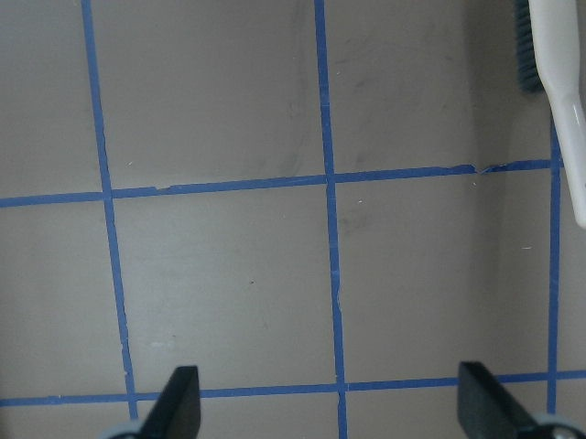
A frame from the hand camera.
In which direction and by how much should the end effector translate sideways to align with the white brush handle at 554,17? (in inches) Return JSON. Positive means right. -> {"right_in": 8.6}
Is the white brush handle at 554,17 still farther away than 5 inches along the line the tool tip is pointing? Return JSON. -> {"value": true}
